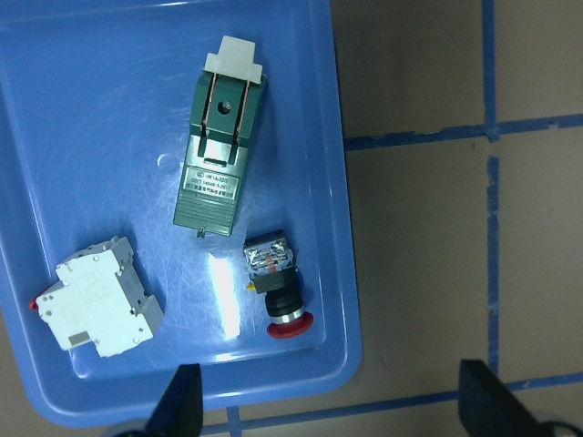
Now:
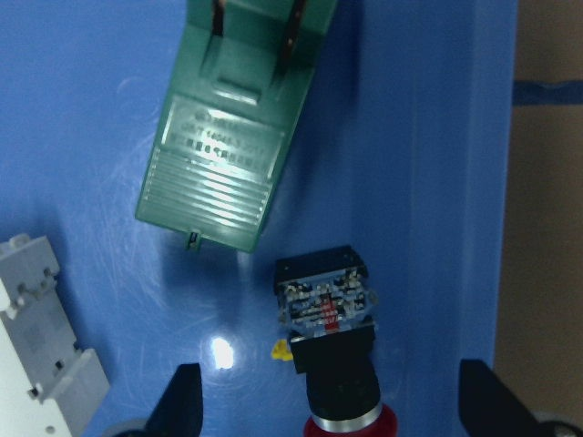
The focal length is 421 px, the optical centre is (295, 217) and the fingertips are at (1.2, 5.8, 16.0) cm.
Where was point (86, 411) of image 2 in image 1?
[155, 324]
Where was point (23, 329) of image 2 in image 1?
[123, 281]
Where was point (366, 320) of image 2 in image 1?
[288, 265]
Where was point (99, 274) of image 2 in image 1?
[154, 254]
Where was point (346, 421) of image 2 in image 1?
[285, 316]
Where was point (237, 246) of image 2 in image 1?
[222, 233]
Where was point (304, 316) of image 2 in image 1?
[258, 265]
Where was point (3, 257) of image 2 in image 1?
[112, 246]
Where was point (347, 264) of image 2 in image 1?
[277, 238]
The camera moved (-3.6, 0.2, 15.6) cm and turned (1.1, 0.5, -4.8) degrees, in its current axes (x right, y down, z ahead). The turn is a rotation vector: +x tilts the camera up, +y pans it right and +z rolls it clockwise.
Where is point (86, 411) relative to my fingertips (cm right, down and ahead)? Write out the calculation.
Match in image 1: (155, 324)
Lens distortion: small
Without the rotation = (155, 324) rotated by (-1.1, -0.5, 4.8) degrees = (141, 321)
Parallax in y = 321 − 411 = -90 px
Pixels from centre = 321 − 217 = 104 px
Depth = (focal length × move down − pixels from centre × move ahead) ÷ parallax = (421 × 0.2 − 104 × 15.6) ÷ (-90) = (84.2 − 1622.4) ÷ (-90) = -1538.2 ÷ (-90) = 17.1 cm
Right of the camera = (x − centre x) × depth ÷ focal length = (86 − 295) × 17.1 ÷ 421 = -8.5 cm
Down from the camera = (y − centre y) × depth ÷ focal length = (411 − 217) × 17.1 ÷ 421 = 7.9 cm
From the fingertips = (right, down, depth) − fingertips = (-8.5, 7.9, 17.1) − (1.2, 5.8, 16.0) = (-9.7, 2.1, 1.1) cm
Would the fingertips close on that exact spot? no
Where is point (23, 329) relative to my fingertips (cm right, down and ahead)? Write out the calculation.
Match in image 1: (123, 281)
Lens distortion: small
Without the rotation = (123, 281) rotated by (-1.1, -0.5, 4.8) degrees = (113, 275)
Parallax in x = 113 − 23 = 90 px
Pixels from centre = 113 − 295 = -182 px
Depth = (focal length × move right − pixels from centre × move ahead) ÷ parallax = (421 × (-3.6) − (-182) × 15.6) ÷ 90 = (-1515.6 − (-2839.2)) ÷ 90 = 1323.6 ÷ 90 = 14.7 cm
Right of the camera = (x − centre x) × depth ÷ focal length = (23 − 295) × 14.7 ÷ 421 = -9.5 cm
Down from the camera = (y − centre y) × depth ÷ focal length = (329 − 217) × 14.7 ÷ 421 = 3.9 cm
From the fingertips = (right, down, depth) − fingertips = (-9.5, 3.9, 14.7) − (1.2, 5.8, 16.0) = (-10.7, -1.9, -1.3) cm
Would the fingertips close on that exact spot? no
